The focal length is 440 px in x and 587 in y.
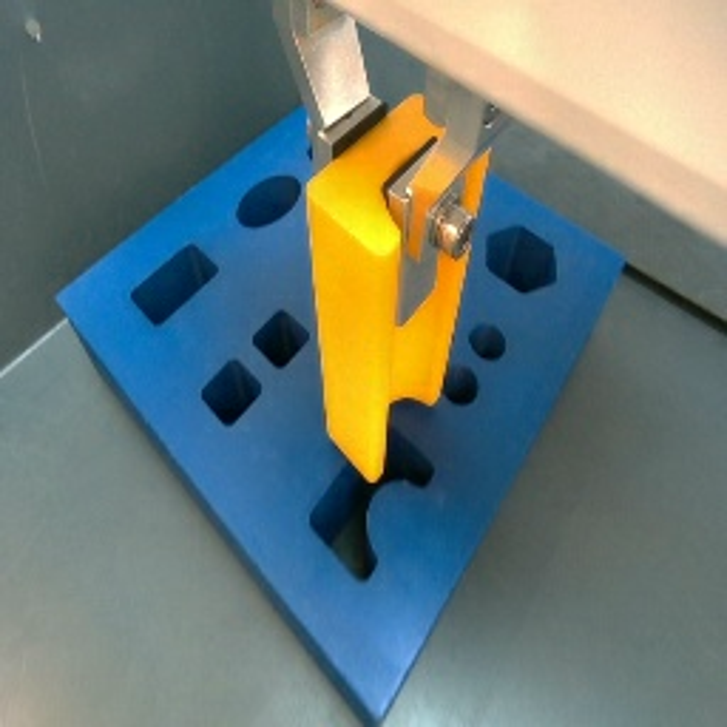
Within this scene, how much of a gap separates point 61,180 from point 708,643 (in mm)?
408

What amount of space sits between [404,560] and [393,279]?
96mm

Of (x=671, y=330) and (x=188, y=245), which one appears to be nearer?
(x=188, y=245)

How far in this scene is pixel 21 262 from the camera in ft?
0.901

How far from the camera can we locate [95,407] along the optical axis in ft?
0.879

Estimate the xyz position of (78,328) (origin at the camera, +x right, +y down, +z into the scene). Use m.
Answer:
(-0.146, -0.014, 0.232)

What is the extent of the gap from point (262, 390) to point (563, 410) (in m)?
0.180

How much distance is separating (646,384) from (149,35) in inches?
14.34

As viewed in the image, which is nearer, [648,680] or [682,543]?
[648,680]

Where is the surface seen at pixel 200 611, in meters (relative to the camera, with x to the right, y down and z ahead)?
(-0.076, 0.091, 0.214)

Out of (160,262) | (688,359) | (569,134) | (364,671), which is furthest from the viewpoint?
(688,359)

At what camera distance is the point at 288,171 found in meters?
0.294

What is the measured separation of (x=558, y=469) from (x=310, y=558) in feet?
0.497

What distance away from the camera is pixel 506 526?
0.769 ft

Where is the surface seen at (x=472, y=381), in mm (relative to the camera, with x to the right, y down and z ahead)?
(59, 7, 222)

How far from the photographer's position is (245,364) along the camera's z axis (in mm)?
221

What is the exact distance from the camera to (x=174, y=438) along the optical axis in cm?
20.1

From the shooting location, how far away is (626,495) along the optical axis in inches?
9.53

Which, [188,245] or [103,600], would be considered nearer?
[103,600]

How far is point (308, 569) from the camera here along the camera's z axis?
175 millimetres

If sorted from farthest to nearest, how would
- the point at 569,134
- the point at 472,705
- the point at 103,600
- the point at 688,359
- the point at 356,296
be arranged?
the point at 688,359, the point at 103,600, the point at 472,705, the point at 356,296, the point at 569,134

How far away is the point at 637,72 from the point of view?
0.062 metres

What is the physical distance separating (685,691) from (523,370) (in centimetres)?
12.9
